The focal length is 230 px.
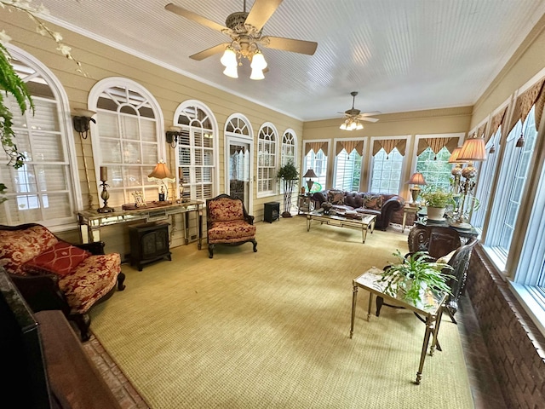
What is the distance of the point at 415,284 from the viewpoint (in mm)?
1641

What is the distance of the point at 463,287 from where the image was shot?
268cm

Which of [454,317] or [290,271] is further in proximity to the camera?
[290,271]

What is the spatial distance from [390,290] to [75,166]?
373 cm

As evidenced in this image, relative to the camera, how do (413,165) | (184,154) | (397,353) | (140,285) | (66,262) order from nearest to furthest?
(397,353) → (66,262) → (140,285) → (184,154) → (413,165)

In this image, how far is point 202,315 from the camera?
2273 mm

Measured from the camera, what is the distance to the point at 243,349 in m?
1.88

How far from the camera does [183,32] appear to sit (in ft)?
8.78

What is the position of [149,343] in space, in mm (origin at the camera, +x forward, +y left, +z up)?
(1917, 1042, -1179)

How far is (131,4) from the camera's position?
2.24 m

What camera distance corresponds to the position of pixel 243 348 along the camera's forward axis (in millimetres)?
1892

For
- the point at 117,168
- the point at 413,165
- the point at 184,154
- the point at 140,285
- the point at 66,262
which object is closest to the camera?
the point at 66,262

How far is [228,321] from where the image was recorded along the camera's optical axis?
2195mm

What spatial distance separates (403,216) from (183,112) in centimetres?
544

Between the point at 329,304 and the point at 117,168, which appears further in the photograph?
the point at 117,168

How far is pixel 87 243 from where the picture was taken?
8.70 feet

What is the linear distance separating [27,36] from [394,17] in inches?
149

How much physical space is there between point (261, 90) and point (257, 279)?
12.0 feet

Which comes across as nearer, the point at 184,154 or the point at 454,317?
the point at 454,317

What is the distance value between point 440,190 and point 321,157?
14.8ft

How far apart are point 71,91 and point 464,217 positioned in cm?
526

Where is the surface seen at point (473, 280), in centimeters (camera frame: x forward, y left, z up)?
(261, -232, -88)

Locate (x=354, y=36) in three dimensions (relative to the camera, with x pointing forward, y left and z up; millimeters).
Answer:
(2586, -939, 1921)
